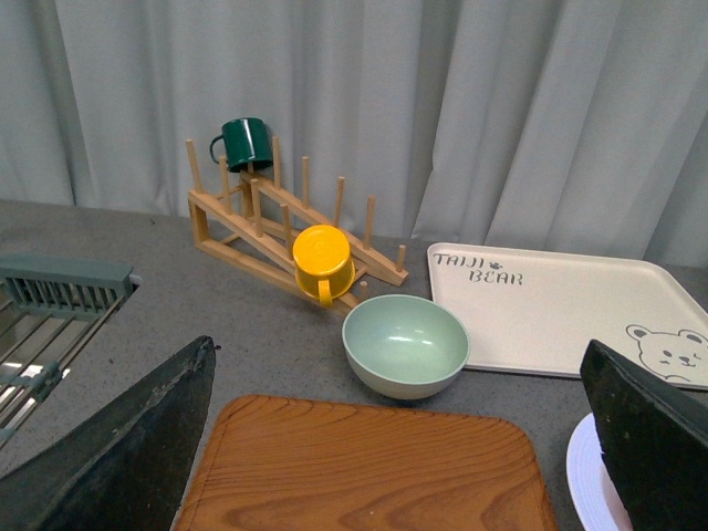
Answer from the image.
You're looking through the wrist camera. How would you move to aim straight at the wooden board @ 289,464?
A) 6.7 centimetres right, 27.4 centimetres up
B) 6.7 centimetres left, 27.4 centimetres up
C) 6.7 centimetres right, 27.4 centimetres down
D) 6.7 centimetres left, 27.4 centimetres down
D
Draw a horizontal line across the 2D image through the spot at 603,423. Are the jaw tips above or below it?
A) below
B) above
B
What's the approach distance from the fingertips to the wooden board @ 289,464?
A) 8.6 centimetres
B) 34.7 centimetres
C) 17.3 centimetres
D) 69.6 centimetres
C
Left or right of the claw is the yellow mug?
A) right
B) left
B
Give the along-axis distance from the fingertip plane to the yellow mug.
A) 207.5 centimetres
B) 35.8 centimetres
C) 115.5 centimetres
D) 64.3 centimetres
B
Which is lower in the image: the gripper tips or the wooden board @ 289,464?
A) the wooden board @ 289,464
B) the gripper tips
A
